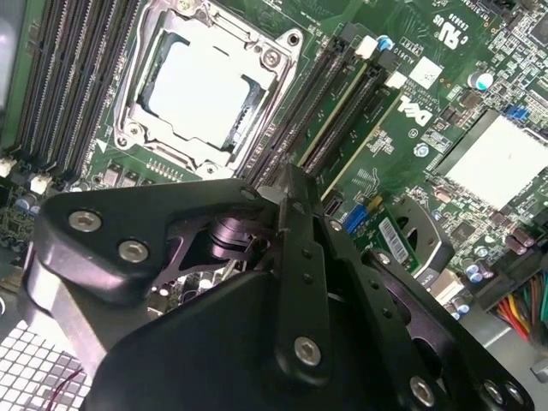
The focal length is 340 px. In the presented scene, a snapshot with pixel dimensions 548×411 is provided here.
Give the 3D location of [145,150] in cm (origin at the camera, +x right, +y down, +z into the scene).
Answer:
(-7.4, -3.0, 19.5)

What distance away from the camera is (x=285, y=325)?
0.067 m

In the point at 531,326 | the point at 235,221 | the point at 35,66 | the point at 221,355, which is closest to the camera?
the point at 221,355

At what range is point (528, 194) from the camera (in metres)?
0.204

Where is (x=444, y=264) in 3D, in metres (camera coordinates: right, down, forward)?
(0.075, 0.027, 0.147)

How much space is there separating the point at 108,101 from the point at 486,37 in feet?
0.643

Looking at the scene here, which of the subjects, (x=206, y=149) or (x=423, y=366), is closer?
(x=423, y=366)

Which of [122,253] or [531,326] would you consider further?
[531,326]

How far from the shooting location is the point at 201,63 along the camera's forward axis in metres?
0.166

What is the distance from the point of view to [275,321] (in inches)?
2.69

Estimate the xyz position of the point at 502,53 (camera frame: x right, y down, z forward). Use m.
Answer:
(0.114, -0.074, 0.167)

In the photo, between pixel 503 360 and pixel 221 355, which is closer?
pixel 221 355

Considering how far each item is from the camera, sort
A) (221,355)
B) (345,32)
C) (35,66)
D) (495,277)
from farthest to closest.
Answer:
(495,277)
(35,66)
(345,32)
(221,355)

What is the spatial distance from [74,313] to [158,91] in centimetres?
13.5

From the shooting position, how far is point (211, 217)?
102 mm

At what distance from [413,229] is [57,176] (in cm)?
19.7

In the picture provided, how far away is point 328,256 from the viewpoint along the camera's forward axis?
0.367ft

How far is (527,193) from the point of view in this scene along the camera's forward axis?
0.204 m

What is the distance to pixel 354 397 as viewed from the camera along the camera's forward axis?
0.065 meters

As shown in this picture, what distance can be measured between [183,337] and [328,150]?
14.6 cm

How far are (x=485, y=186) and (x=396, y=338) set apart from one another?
0.502 ft

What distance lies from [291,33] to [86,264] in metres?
0.143

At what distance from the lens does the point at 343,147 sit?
0.175 metres
